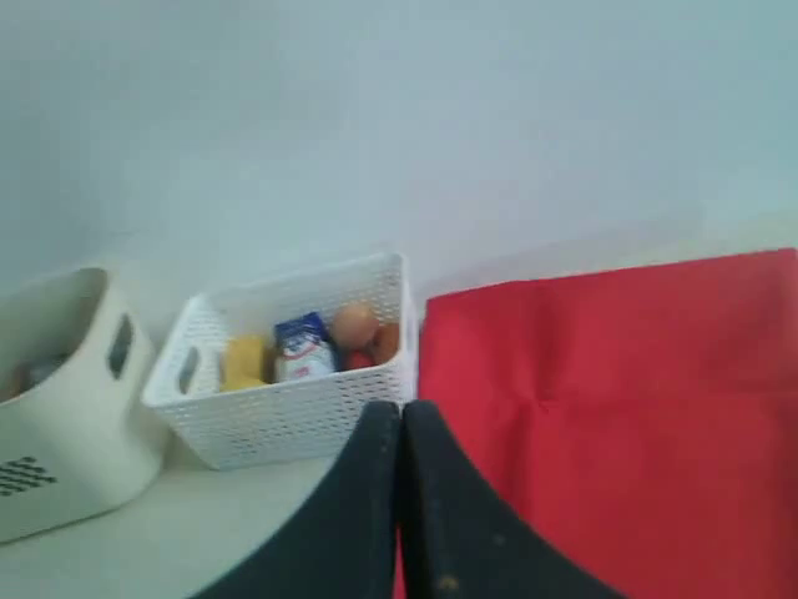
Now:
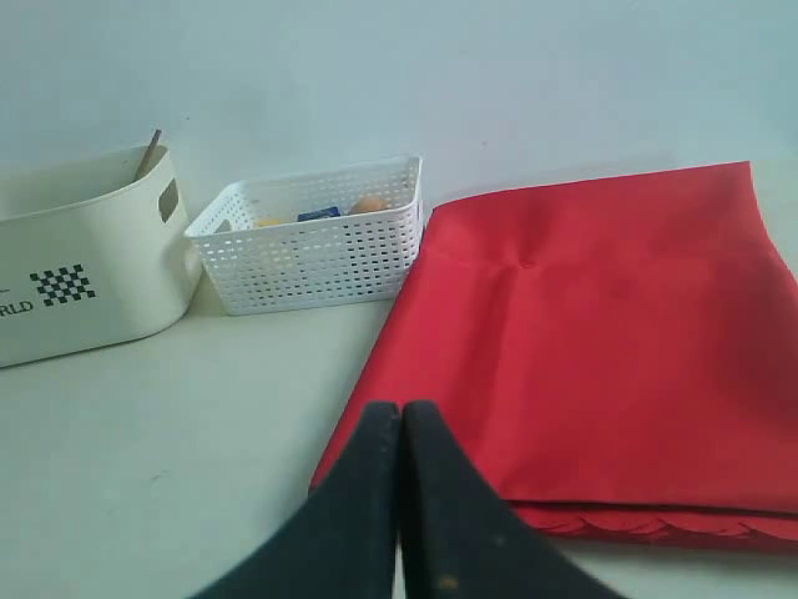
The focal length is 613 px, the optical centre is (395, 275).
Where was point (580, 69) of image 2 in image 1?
[587, 137]
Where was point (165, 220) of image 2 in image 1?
[119, 375]
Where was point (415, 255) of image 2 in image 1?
[412, 392]
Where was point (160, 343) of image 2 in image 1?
[134, 516]
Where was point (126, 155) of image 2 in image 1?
[72, 279]
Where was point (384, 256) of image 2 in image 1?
hidden
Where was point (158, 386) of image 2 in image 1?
[135, 593]
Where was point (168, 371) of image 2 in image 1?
[145, 567]
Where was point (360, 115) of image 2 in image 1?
[335, 210]
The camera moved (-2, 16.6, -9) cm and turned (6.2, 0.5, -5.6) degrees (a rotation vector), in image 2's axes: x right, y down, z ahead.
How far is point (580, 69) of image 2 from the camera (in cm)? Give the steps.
Match in image 1: (587, 137)
Lens distortion: small
With the camera's turn undone = (587, 137) rotated by (-6.2, -0.5, 5.6) degrees = (587, 224)
Shift in y = 224 − 69 = 155 px
Pixels from centre = 224 − 275 = -51 px
Depth = (focal length × move down − pixels from centre × move ahead) / shift = (613 × 16.6 − (-51) × (-9)) / 155 = (10175.8 − 459) / 155 = 9716.8 / 155 = 62.7 cm
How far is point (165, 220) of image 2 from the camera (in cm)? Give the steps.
Match in image 1: (119, 375)
Lens distortion: small
With the camera's turn undone = (119, 375) rotated by (-6.2, -0.5, 5.6) degrees = (95, 416)
Shift in y = 416 − 220 = 196 px
Pixels from centre = 416 − 275 = 141 px
Depth = (focal length × move down − pixels from centre × move ahead) / shift = (613 × 16.6 − 141 × (-9)) / 196 = (10175.8 − (-1269)) / 196 = 11444.8 / 196 = 58.4 cm
